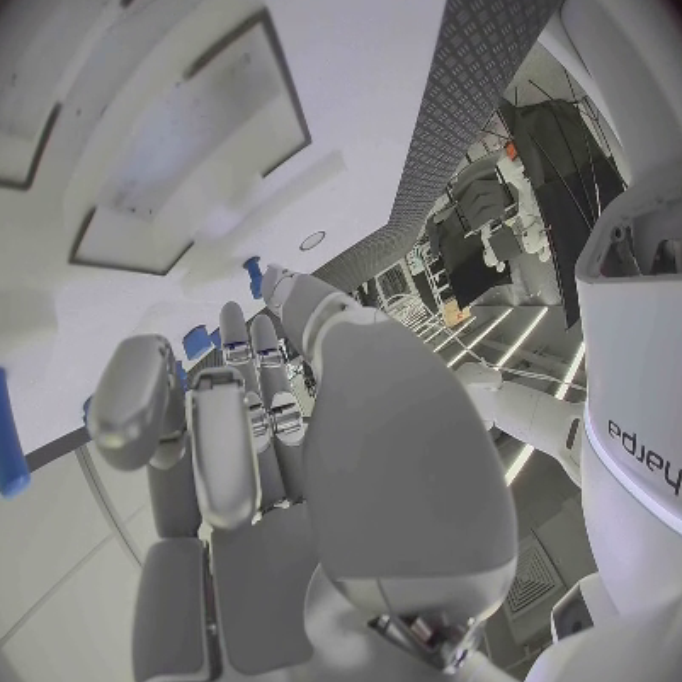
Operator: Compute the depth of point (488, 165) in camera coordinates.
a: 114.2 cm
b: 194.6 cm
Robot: a
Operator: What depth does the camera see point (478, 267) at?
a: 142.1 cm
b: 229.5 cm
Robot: b
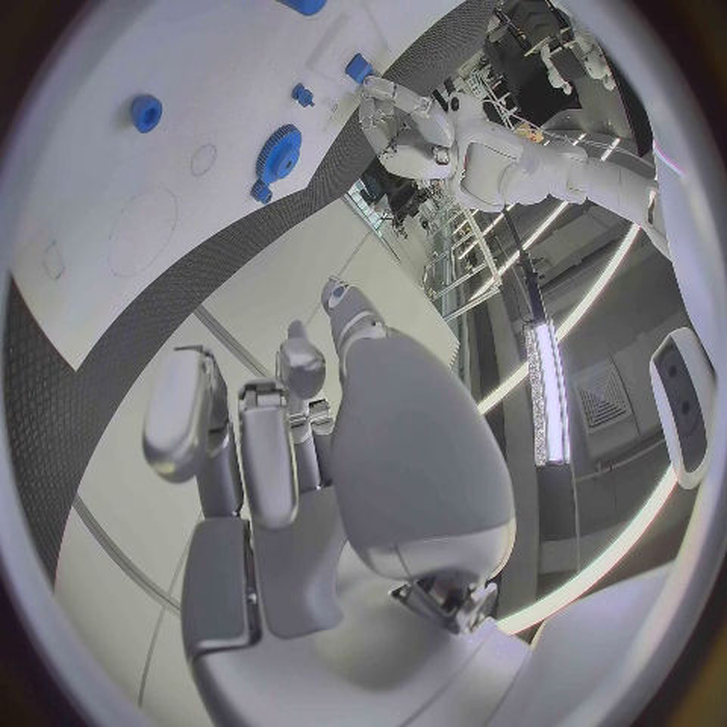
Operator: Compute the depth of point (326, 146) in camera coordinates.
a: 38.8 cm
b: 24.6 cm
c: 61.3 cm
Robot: b
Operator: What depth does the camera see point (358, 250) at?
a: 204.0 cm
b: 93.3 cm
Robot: b
